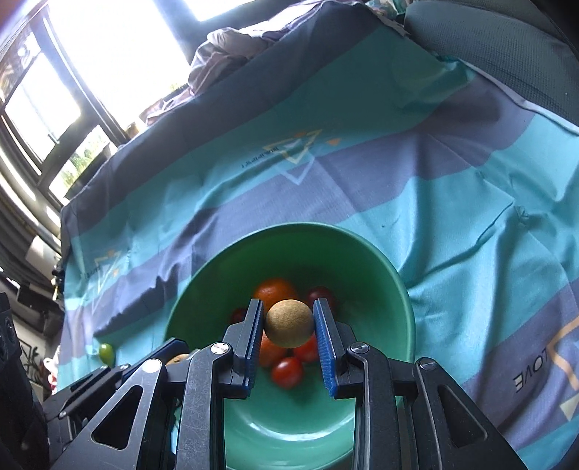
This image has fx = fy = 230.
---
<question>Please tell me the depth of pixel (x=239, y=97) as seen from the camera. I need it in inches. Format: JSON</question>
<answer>{"estimate_in": 19}</answer>
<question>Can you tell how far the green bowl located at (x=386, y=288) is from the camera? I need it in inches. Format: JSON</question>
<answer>{"estimate_in": 6}</answer>
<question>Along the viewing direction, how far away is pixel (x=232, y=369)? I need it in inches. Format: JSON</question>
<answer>{"estimate_in": 3}</answer>
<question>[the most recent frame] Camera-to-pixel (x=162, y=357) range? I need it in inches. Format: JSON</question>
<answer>{"estimate_in": 4}</answer>
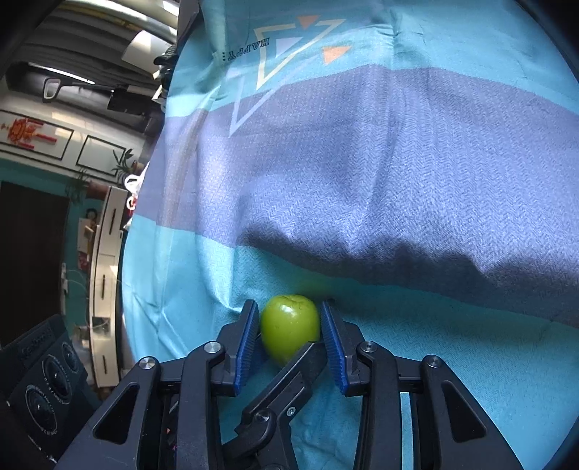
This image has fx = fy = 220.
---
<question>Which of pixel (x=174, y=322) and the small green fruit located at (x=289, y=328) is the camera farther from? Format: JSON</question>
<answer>{"estimate": "pixel (x=174, y=322)"}</answer>
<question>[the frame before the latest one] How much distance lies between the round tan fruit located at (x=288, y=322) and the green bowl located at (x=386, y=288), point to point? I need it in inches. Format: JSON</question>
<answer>{"estimate_in": 3}</answer>
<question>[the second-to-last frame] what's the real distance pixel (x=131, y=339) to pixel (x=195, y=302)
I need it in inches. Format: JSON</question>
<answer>{"estimate_in": 9}</answer>
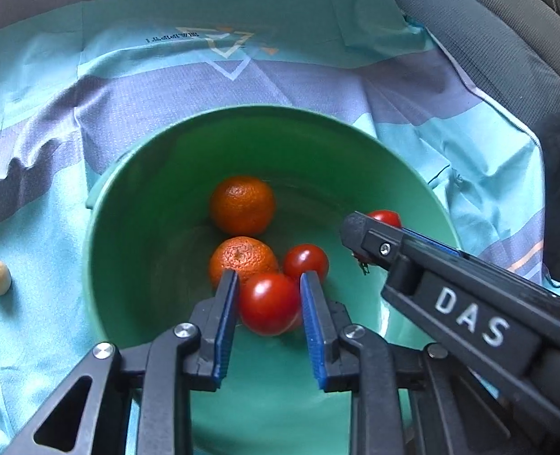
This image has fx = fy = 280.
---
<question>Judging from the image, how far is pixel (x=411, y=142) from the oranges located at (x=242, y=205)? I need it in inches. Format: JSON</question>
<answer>{"estimate_in": 12}</answer>
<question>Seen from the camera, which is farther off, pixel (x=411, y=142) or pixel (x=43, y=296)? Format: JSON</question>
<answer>{"estimate": "pixel (x=411, y=142)"}</answer>
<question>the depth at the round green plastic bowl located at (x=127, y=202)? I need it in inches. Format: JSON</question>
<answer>{"estimate_in": 5}</answer>
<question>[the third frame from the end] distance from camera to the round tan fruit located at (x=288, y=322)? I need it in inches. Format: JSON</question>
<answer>{"estimate_in": 4}</answer>
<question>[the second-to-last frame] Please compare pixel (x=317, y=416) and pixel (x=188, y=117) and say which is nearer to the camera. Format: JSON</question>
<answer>{"estimate": "pixel (x=317, y=416)"}</answer>
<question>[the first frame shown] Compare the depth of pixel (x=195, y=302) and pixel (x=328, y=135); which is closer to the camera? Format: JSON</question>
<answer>{"estimate": "pixel (x=195, y=302)"}</answer>
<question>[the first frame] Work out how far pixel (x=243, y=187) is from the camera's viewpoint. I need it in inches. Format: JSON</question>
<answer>{"estimate_in": 17}</answer>
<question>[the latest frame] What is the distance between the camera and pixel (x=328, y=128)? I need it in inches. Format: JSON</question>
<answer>{"estimate_in": 7}</answer>
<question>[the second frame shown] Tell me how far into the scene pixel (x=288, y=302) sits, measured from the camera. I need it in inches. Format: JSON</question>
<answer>{"estimate_in": 4}</answer>
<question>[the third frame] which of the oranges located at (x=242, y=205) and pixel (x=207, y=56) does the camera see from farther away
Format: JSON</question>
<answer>{"estimate": "pixel (x=207, y=56)"}</answer>
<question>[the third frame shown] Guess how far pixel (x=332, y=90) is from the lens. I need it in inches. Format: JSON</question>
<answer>{"estimate_in": 14}</answer>
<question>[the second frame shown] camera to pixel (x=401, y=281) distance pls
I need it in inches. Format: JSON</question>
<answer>{"estimate_in": 3}</answer>
